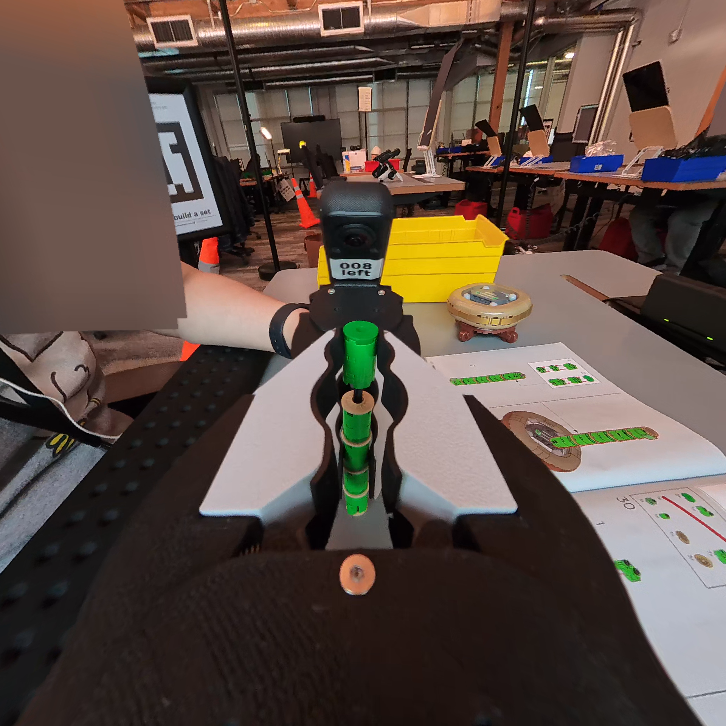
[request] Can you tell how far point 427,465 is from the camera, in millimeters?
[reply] Approximately 73 millimeters.
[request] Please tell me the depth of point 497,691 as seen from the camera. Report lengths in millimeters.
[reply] The depth is 39 millimeters.
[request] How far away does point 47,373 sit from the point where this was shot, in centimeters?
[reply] 25.5 centimeters, roughly.
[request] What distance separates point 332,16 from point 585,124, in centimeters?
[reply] My estimate is 405.0 centimeters.
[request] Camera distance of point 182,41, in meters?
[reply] That's 4.550 meters.
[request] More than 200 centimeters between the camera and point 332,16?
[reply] Yes
